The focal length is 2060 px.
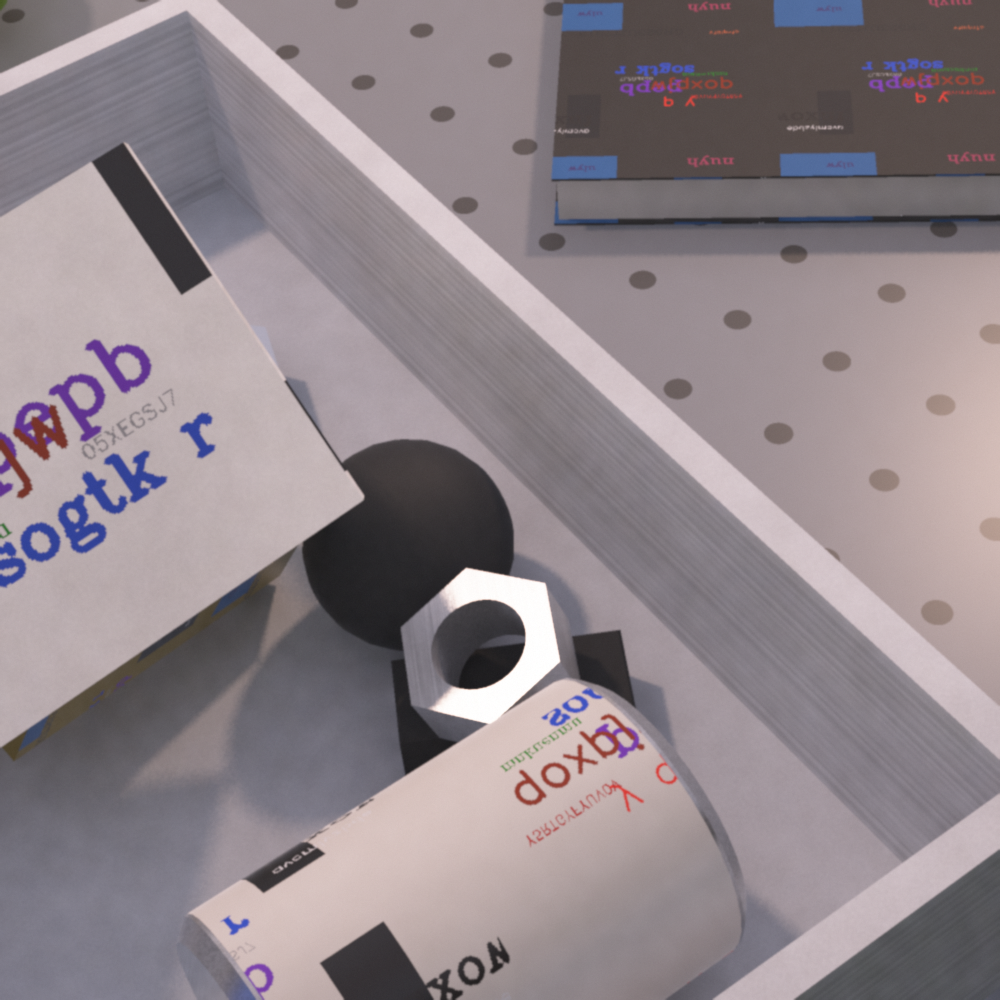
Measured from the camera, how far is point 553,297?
656 millimetres

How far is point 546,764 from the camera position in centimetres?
45.0

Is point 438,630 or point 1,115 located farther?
point 1,115

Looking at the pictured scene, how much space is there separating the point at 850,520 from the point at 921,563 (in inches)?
0.96

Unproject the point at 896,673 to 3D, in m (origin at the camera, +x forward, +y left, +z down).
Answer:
(0.465, -0.089, 0.039)

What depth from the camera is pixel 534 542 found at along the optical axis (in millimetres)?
587

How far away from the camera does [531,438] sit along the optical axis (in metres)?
0.579

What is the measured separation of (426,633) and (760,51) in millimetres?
283

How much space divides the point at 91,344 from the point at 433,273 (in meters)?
0.138

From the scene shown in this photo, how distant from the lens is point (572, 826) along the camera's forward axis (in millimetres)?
441

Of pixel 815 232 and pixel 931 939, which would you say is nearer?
pixel 931 939

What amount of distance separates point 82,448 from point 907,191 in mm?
311

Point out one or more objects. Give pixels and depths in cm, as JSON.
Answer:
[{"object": "ball", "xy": [406, 537], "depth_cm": 52.4}]

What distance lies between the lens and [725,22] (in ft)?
2.332

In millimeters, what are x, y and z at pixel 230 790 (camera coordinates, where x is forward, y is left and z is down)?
(539, 70, 76)

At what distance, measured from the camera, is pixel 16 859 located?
53.0cm

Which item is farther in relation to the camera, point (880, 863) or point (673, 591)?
point (673, 591)

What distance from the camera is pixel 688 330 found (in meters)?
0.642
